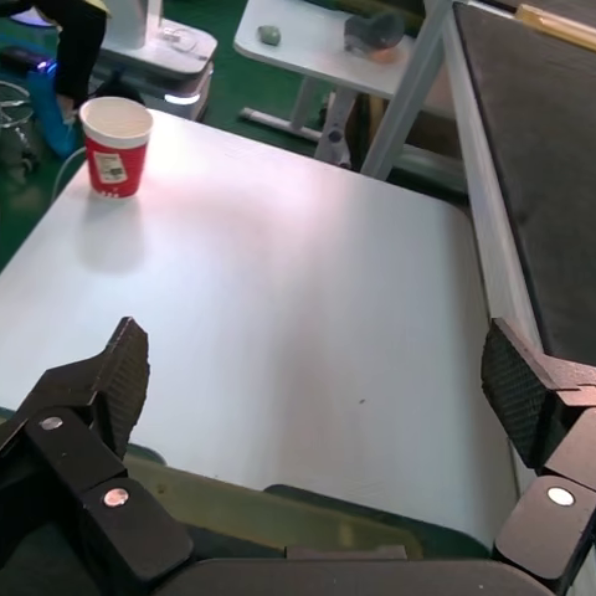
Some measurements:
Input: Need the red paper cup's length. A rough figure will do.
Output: 13 centimetres.
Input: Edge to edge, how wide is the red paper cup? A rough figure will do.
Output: 7 centimetres.
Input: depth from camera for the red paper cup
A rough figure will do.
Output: 68 centimetres.
